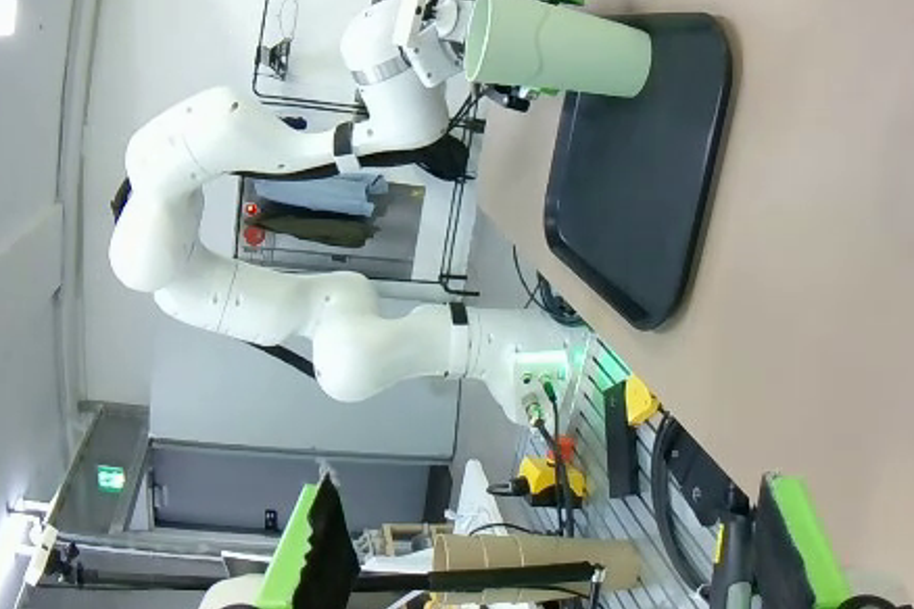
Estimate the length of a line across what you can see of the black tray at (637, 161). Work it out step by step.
Actual size ≈ 26.3 cm
Opposite edges: (605, 300), (664, 16)
Size in the image = √((664 − 605)² + (300 − 16)²) = 290 px
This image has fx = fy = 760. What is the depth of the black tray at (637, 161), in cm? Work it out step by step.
Distance from the camera = focal length × actual size / size in the image = 760 × 26.3 / 290 = 68.9 cm
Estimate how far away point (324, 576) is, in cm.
11.9
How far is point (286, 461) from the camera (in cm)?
494.8
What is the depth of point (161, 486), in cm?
473.9
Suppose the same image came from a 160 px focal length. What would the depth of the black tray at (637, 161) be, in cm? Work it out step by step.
Distance from the camera = focal length × actual size / size in the image = 160 × 26.3 / 290 = 14.5 cm
